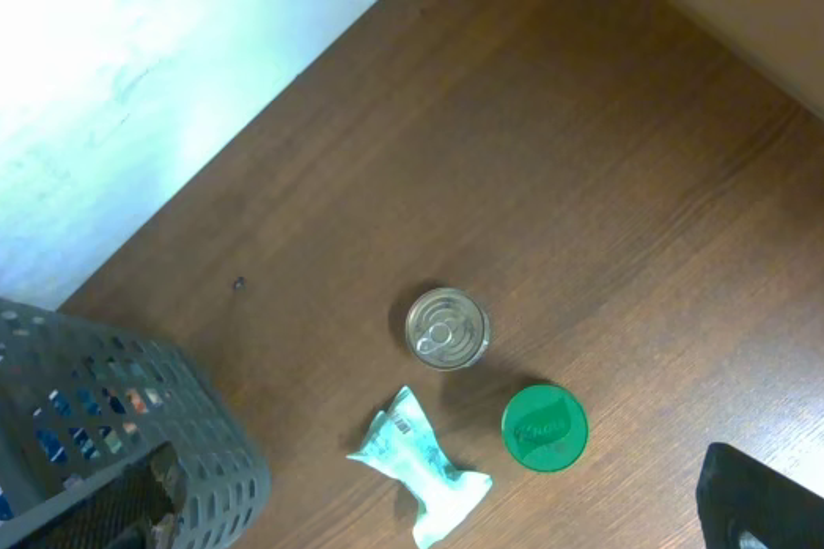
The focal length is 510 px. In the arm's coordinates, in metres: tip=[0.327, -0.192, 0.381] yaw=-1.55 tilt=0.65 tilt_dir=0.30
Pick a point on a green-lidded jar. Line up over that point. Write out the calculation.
Green-lidded jar: pixel (544, 423)
Spot straight below the gripper: (529, 402)
Gap right in the picture ~ 0.012 m
Gap up in the picture ~ -0.016 m
Picture right, in the arm's axes = (cos(yaw), sin(yaw)) = (cos(-1.55), sin(-1.55)) = (0.021, -1.000)
Picture up, in the arm's axes = (-sin(yaw), cos(yaw)) = (1.000, 0.021)
Move = gap right * picture right + gap up * picture up = 0.012 * (0.021, -1.000) + (-0.016) * (1.000, 0.021) = (-0.016, -0.012) m
New position = tip + move = (0.327, -0.192) + (-0.016, -0.012) = (0.311, -0.204) m
Length of the move = sqrt((-0.016)**2 + (-0.012)**2) = 0.02000 m
Already lined up (within 0.02 m)? 0.02000 >= 0.02, so no
